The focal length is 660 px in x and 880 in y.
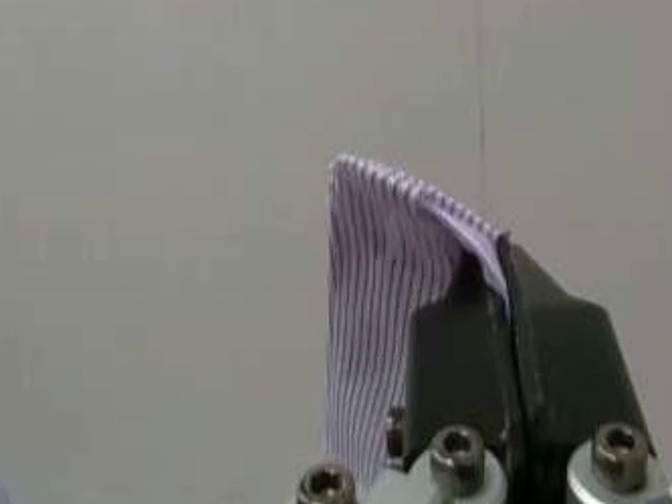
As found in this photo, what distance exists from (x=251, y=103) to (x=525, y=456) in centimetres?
74.7

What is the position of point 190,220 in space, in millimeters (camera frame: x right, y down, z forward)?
(-186, -30, 901)

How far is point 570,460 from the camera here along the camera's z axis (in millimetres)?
93

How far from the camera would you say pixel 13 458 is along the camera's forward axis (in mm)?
1246

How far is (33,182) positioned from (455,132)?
736 millimetres

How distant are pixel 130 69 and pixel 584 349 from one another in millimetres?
910

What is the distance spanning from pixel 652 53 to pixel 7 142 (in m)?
0.990

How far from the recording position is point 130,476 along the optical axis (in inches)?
41.22

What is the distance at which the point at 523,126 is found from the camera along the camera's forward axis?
61.3 centimetres

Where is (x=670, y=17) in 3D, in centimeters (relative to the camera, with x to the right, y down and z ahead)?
(28.3, -15.0, 52.4)

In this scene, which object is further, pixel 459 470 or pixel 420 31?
pixel 420 31

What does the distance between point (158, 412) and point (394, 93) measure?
1.722 feet

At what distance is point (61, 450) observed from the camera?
115.3 centimetres

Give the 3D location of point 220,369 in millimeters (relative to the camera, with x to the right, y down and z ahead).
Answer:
(-149, 119, 899)

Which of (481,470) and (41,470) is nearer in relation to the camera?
(481,470)

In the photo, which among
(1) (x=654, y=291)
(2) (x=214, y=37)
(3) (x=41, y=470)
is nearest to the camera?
(1) (x=654, y=291)

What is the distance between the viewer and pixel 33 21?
41.50 inches

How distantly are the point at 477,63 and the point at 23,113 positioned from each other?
2.522 ft

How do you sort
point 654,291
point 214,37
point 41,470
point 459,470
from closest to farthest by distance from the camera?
point 459,470 < point 654,291 < point 214,37 < point 41,470

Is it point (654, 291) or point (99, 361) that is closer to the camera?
point (654, 291)

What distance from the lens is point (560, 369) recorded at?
10.4 centimetres

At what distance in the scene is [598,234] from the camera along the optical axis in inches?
22.81

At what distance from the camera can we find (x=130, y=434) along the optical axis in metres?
1.035
